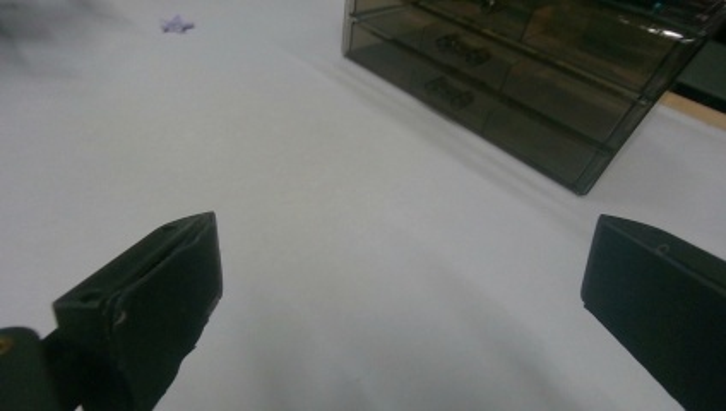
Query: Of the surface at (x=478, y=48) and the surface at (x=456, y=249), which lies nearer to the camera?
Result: It looks like the surface at (x=456, y=249) is nearer.
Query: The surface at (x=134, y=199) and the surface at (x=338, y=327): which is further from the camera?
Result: That's the surface at (x=134, y=199).
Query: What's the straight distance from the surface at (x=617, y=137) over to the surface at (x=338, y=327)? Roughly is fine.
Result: Roughly 189 mm in a straight line.
